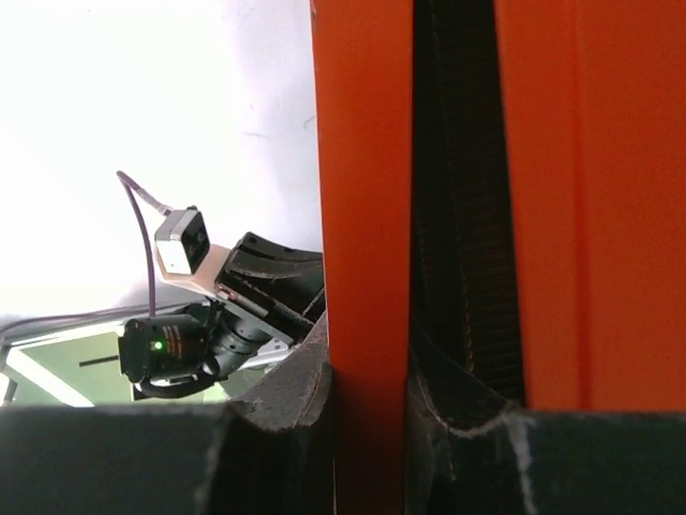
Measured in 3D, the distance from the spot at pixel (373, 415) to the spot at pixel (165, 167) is 80.6 centimetres.
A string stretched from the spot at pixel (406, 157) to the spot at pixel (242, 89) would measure 70.8 centimetres.
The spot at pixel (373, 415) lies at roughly 9.6 centimetres from the camera.
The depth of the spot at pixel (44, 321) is 109.0 centimetres.
